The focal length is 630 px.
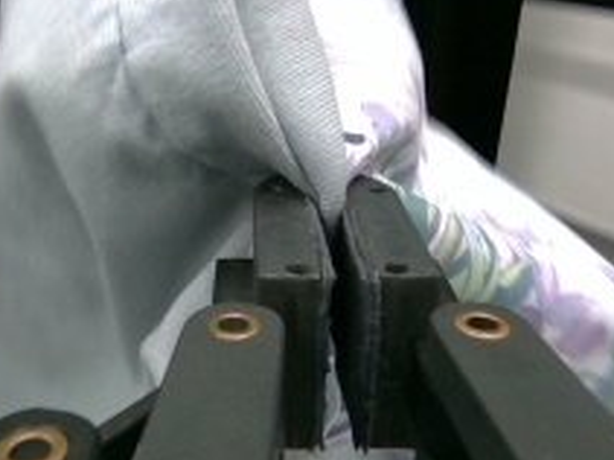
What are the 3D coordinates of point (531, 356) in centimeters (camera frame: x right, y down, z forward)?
(2.3, 1.3, 6.8)

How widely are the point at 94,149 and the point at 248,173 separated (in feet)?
0.101

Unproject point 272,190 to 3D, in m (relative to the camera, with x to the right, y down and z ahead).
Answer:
(-0.006, -0.007, 0.107)

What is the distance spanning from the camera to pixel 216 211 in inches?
4.80

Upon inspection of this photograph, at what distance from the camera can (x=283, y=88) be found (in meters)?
0.107

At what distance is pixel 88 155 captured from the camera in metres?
0.120

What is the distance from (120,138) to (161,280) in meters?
0.033

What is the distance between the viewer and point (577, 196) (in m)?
1.651

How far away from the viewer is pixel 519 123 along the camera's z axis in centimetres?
172.5

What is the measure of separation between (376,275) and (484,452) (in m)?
0.025

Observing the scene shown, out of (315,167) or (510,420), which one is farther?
(315,167)

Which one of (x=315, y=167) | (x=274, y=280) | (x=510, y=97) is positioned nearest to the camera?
(x=274, y=280)

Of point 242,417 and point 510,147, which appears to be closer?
point 242,417

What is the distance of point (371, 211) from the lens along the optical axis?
0.315ft

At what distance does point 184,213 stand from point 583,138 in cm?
164.9

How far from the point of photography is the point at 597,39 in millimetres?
1500

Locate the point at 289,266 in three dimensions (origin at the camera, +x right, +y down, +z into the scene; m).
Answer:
(-0.002, 0.005, 0.082)

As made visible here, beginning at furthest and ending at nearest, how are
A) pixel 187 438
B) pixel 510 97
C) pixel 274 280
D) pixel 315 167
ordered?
pixel 510 97 → pixel 315 167 → pixel 274 280 → pixel 187 438

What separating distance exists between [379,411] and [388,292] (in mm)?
16

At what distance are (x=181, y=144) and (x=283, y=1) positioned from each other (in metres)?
0.032

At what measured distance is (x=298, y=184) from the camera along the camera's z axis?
10.7cm

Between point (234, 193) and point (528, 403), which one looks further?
point (234, 193)

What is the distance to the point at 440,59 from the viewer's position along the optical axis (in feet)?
4.879
